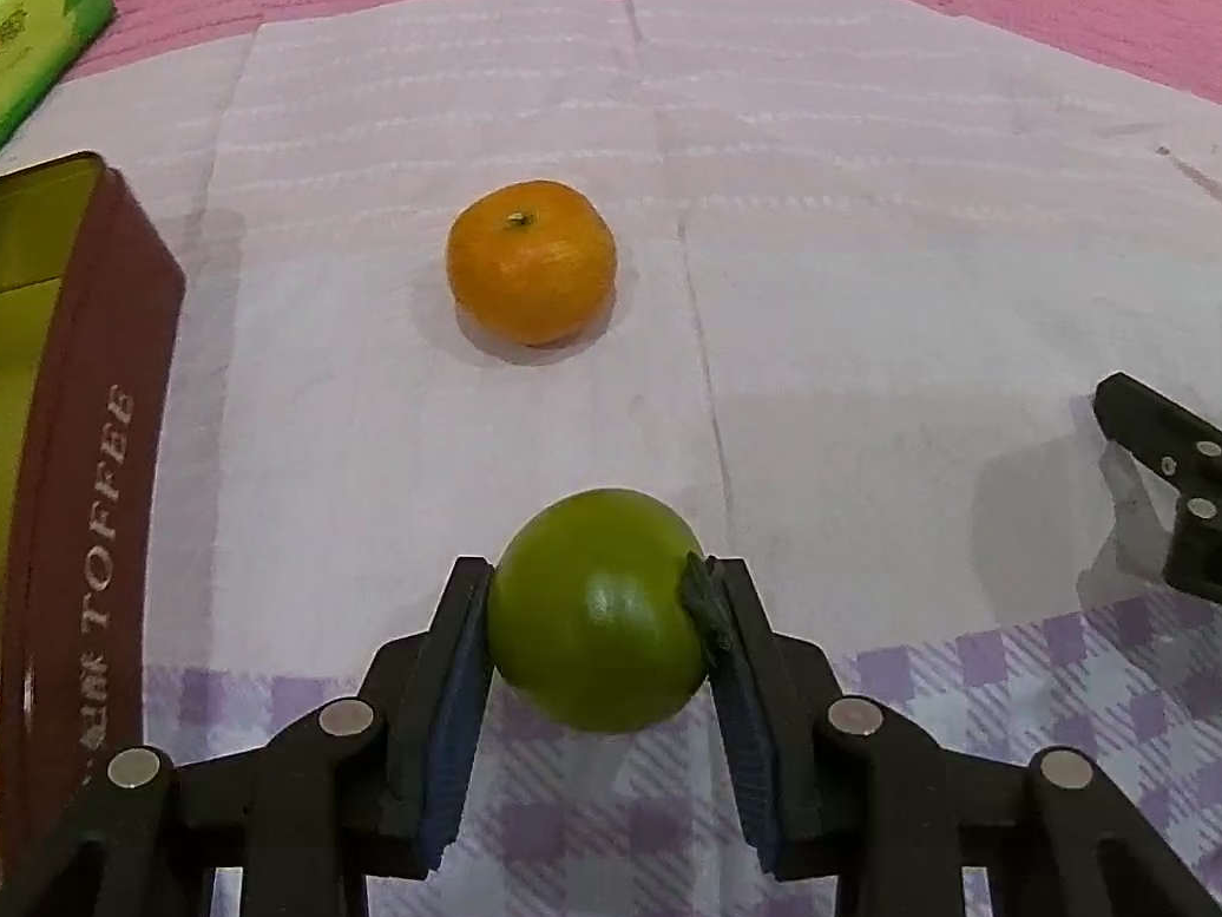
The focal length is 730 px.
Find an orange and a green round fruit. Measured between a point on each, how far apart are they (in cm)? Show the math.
Orange: at (531, 260), depth ≈ 16.1 cm
Green round fruit: at (590, 627), depth ≈ 9.6 cm
Difference in the image plane ≈ 6.3 cm
Depth difference = 16.1 − 9.6 = 6.5 cm
Total distance = √(difference in the image plane² + depth difference²) = √(6.3² + 6.5²) = 9.1 cm
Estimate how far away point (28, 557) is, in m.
0.11
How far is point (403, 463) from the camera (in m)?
0.17
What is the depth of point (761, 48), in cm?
24.3
